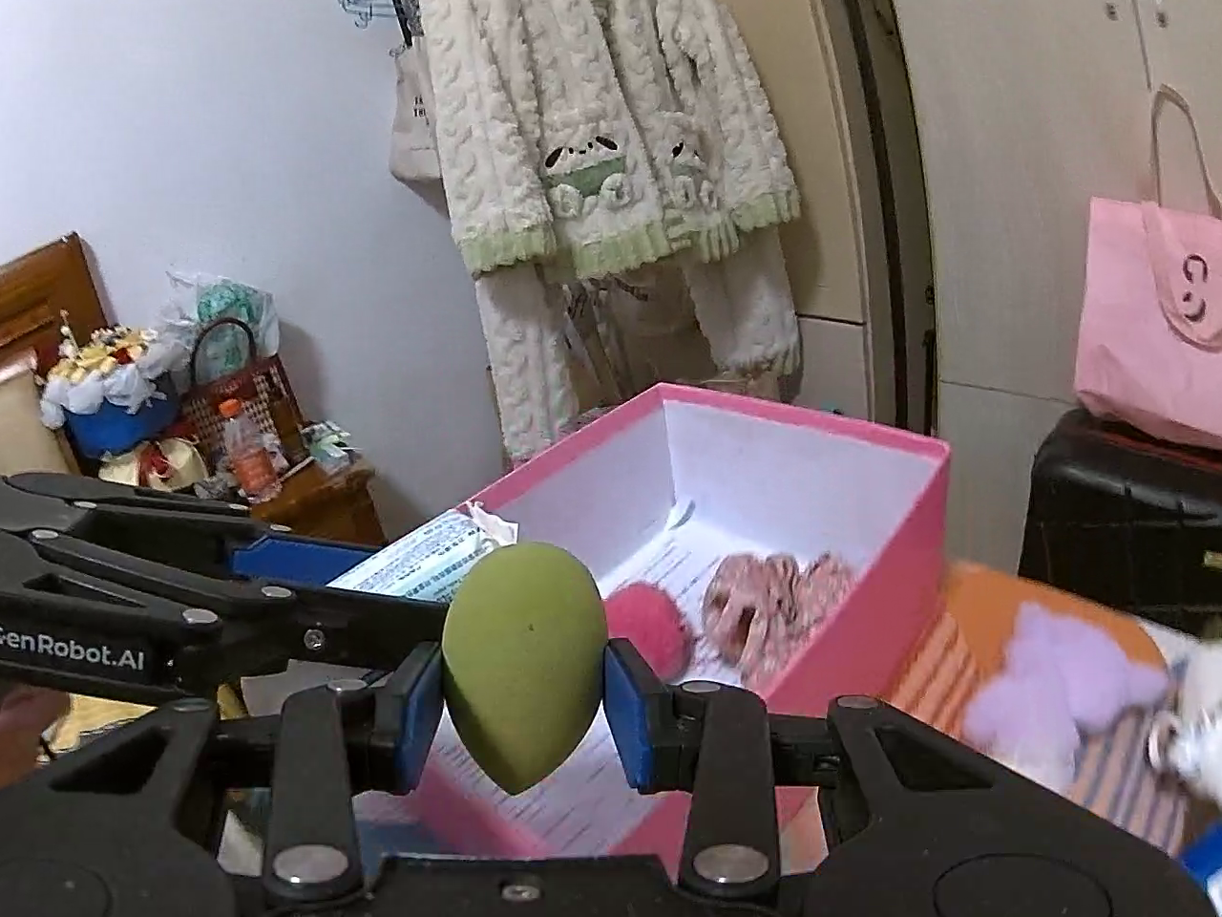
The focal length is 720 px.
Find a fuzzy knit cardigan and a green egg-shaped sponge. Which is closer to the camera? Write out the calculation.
Fuzzy knit cardigan: at (607, 135), depth ≈ 86.7 cm
Green egg-shaped sponge: at (522, 644), depth ≈ 13.7 cm
Compare the depths: 13.7 < 86.7
Closer: green egg-shaped sponge
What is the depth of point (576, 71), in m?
0.832
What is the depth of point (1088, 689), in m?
0.250
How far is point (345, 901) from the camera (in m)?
0.052
